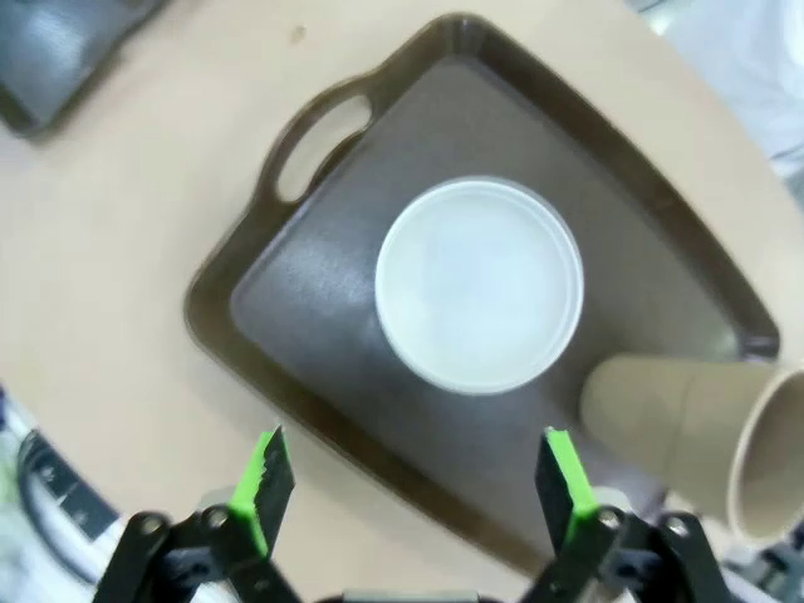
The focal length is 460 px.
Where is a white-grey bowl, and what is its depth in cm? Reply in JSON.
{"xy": [480, 284], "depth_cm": 27.5}
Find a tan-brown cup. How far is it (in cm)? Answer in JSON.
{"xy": [685, 421], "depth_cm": 18.0}
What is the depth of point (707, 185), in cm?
31.2
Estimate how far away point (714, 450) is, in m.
0.154
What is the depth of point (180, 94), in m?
0.264
